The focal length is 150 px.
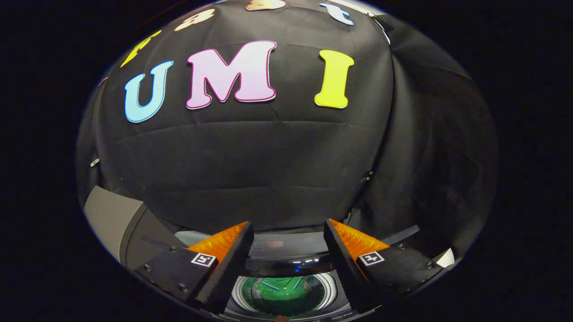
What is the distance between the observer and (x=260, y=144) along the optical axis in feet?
1.936

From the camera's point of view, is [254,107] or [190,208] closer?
[254,107]

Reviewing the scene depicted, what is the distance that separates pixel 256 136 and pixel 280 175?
0.743ft

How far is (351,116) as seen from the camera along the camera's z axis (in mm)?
600

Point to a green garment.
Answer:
(286, 297)

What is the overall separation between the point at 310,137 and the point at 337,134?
0.430 feet

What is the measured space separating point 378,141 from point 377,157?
10.9 cm

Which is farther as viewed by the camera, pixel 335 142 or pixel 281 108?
pixel 335 142

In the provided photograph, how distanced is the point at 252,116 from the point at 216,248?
1.783 feet

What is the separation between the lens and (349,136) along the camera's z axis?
64.3 centimetres

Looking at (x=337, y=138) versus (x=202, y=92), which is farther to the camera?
(x=337, y=138)

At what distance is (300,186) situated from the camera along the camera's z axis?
2.343 feet

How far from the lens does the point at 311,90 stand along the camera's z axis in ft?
1.699

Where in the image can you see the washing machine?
(286, 264)

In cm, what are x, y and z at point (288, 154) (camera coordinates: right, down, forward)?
(-0.3, -6.4, 63.0)

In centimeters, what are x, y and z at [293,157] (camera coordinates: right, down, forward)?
(2.1, -4.8, 64.3)

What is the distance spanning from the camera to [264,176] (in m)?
0.658

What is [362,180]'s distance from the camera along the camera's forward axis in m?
0.787

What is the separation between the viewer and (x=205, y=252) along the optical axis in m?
0.077
